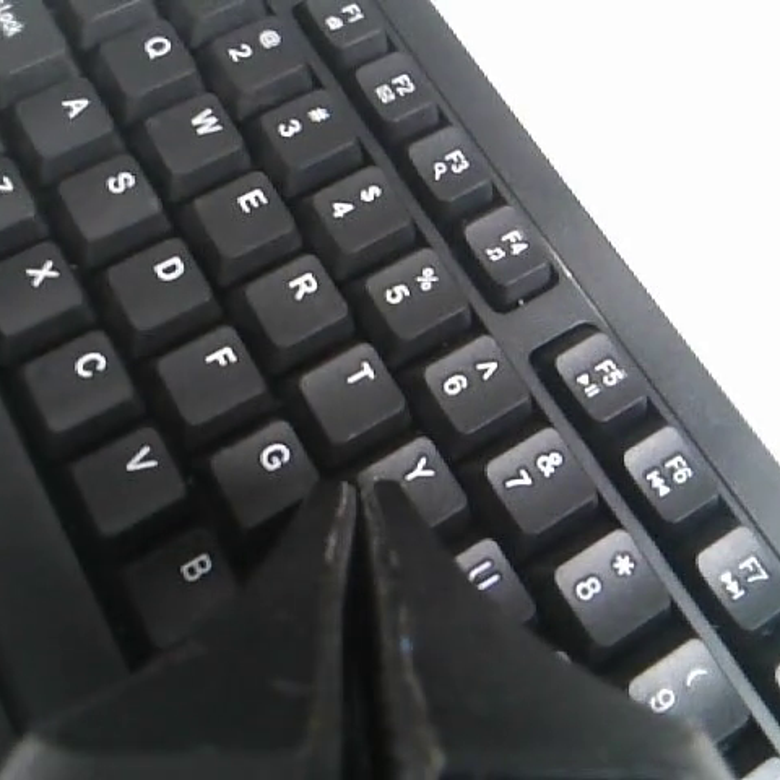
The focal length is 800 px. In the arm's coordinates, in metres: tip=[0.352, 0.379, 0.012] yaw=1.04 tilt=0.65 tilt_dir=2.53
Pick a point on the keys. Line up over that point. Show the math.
Keys: at (155, 277)
Going straight down, the gripper lands at: (354, 581)
Gap right in the picture: about -0.035 m
Gap up in the picture: about 0.051 m
Picture right, in the arm's axes = (cos(yaw), sin(yaw)) = (cos(1.04), sin(1.04)) = (0.506, 0.862)
Picture up, in the arm's axes = (-sin(yaw), cos(yaw)) = (-0.862, 0.506)
Move = gap right * picture right + gap up * picture up = -0.035 * (0.506, 0.862) + 0.051 * (-0.862, 0.506) = (-0.062, -0.004) m
Goal = tip + move = (0.352, 0.379) + (-0.062, -0.004) = (0.290, 0.375) m
Length of the move = sqrt((-0.062)^2 + (-0.004)^2) = 0.062 m
Lined up already (within 0.02 m)? 0.062 >= 0.02, so no
